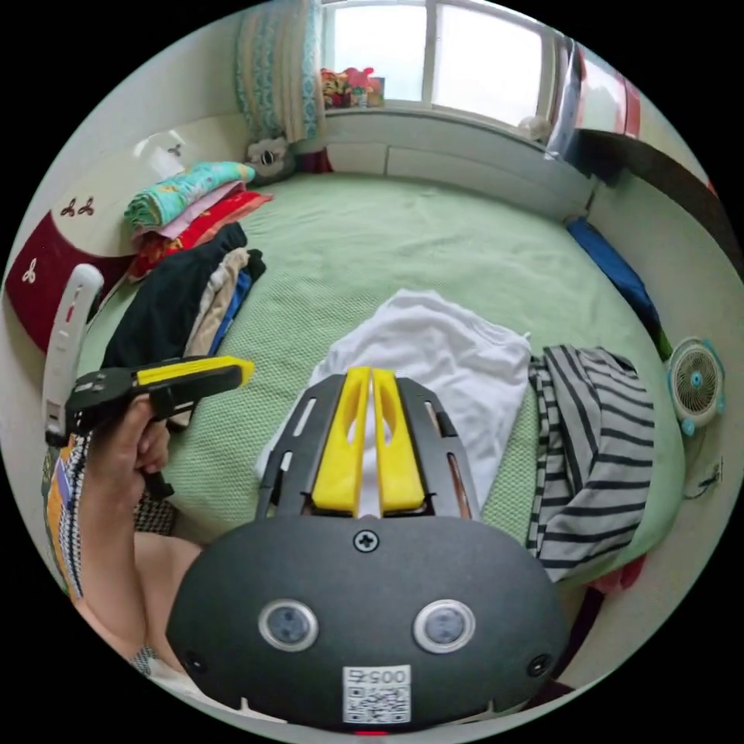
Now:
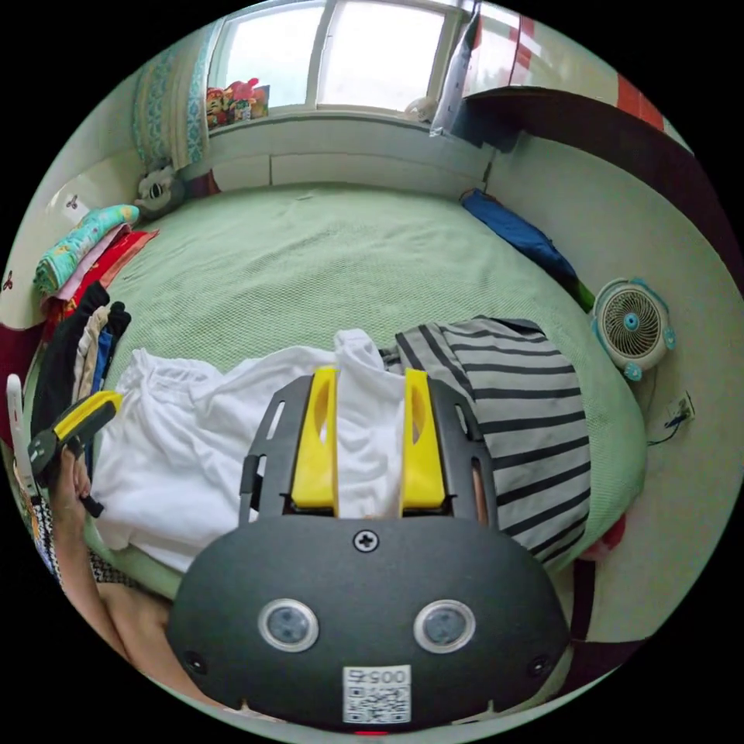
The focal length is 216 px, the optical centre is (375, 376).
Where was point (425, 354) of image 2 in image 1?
[566, 369]
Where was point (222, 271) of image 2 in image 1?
[370, 248]
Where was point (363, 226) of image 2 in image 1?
[491, 236]
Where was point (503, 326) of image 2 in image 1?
[612, 359]
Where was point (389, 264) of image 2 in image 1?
[523, 281]
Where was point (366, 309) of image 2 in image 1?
[513, 318]
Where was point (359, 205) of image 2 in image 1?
[481, 213]
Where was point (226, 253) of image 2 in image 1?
[368, 232]
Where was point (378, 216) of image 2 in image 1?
[501, 229]
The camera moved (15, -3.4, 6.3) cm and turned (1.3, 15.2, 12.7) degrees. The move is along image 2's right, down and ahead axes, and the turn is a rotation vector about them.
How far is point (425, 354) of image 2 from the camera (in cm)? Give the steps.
In image 1: (566, 369)
Lens distortion: too large to triangulate
Estimated depth ≈ 26.7 cm
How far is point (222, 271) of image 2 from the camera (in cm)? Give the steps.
In image 1: (370, 248)
Lens distortion: too large to triangulate
Estimated depth ≈ 39.2 cm
